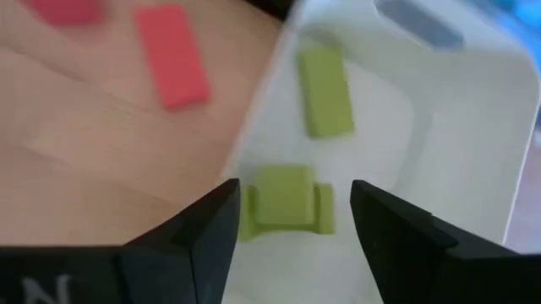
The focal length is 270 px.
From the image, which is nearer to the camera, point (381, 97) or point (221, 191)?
point (221, 191)

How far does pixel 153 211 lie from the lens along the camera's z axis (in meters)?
0.170

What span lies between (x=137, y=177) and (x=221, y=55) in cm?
9.8

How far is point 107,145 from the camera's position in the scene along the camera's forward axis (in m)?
0.166

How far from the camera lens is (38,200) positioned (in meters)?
0.154

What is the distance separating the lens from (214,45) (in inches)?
7.34

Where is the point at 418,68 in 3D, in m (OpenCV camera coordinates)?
(0.102, -0.057, 0.187)

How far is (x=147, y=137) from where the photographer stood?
0.172 m

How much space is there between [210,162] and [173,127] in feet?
0.106

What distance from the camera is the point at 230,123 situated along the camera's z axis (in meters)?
0.186

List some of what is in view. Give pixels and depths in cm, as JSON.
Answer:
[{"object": "red rectangular block", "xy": [172, 55], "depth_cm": 17.0}]

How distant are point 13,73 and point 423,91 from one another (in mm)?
265

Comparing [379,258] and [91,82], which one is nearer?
[379,258]

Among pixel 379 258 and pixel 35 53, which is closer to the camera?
pixel 379 258

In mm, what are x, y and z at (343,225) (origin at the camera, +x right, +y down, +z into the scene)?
(51, 53, 193)

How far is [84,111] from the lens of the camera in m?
0.164

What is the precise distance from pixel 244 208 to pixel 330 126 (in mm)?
84

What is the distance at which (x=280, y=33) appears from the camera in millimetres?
199
